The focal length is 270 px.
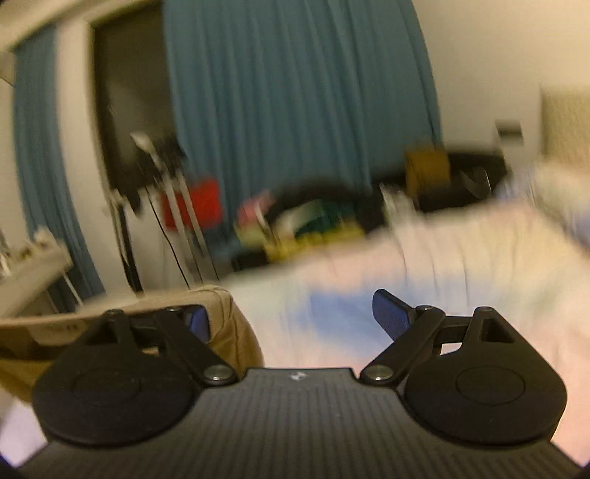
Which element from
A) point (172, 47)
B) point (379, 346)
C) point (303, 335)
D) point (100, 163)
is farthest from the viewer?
point (100, 163)

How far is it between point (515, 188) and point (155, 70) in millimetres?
2106

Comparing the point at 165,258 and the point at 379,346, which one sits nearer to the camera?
the point at 379,346

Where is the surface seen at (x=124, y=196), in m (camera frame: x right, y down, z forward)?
(-1.127, -0.216, 1.492)

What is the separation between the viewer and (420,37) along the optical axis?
1.52 m

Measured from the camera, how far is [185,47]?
1251 millimetres

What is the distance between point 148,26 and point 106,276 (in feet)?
5.96

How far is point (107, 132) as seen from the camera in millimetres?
1451

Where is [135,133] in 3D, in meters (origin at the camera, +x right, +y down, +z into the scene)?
(-1.107, -0.655, 1.516)

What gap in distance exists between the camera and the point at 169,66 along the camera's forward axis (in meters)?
1.24

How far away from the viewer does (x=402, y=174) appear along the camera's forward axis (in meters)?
1.73

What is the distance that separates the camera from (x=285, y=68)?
1440mm

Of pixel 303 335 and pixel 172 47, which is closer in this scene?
pixel 303 335

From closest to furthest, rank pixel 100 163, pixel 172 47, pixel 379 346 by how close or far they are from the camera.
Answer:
pixel 379 346
pixel 172 47
pixel 100 163

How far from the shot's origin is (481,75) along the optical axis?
1191mm

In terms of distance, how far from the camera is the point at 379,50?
59.18 inches

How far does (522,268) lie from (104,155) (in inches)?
86.04

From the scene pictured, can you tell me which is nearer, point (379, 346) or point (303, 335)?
point (379, 346)

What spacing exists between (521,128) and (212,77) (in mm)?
1790

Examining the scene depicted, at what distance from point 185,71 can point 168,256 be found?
3.826 feet

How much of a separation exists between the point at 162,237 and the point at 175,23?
4.558 ft

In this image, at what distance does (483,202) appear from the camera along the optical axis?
1067mm

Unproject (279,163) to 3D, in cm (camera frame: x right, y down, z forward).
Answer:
(-12.1, -39.6, 159.0)
